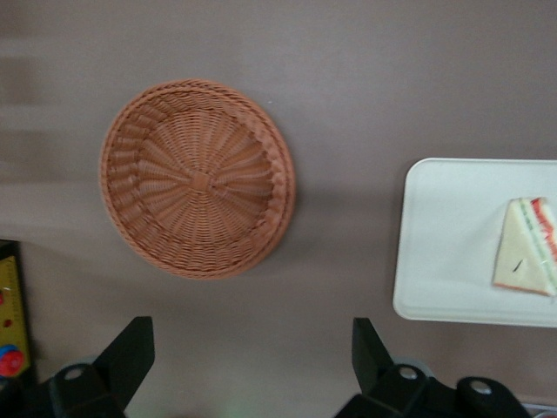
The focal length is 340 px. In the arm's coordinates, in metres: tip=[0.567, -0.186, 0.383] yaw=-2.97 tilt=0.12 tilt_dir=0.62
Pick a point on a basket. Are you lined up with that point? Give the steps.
Basket: at (197, 177)
Spot straight below the gripper: (295, 201)
Offset right in the image ~ -0.154 m
Offset up in the image ~ 0.029 m
Image right, in the arm's axes = (cos(yaw), sin(yaw)) = (cos(-2.97), sin(-2.97)) = (-0.985, -0.171)
Image up, in the arm's axes = (-sin(yaw), cos(yaw)) = (0.171, -0.985)
Move = offset right * image right + offset up * image up = -0.154 * (-0.985, -0.171) + 0.029 * (0.171, -0.985) = (0.157, -0.002) m
Goal = tip + move = (0.567, -0.186) + (0.157, -0.002) = (0.724, -0.188) m
Length of the move = sqrt(0.157**2 + (-0.002)**2) = 0.157 m
Lined up (within 0.02 m)? 0.157 >= 0.02, so no
